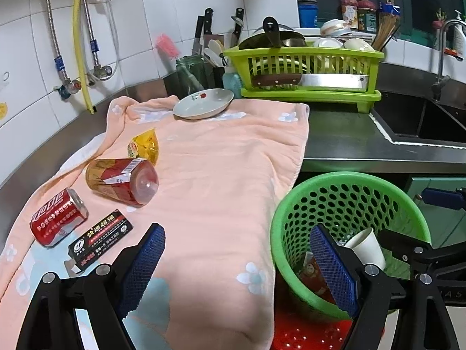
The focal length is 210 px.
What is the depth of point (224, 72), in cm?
66.3
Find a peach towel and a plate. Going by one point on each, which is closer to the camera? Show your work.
Peach towel: at (200, 328), depth ≈ 16.4 cm
Plate: at (205, 104), depth ≈ 62.7 cm
Depths: 16.4 < 62.7
Answer: peach towel
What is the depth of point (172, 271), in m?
0.221
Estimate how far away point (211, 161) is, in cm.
39.2
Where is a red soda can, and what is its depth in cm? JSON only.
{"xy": [64, 211], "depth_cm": 25.4}
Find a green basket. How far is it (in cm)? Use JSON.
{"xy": [269, 60], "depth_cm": 47.3}
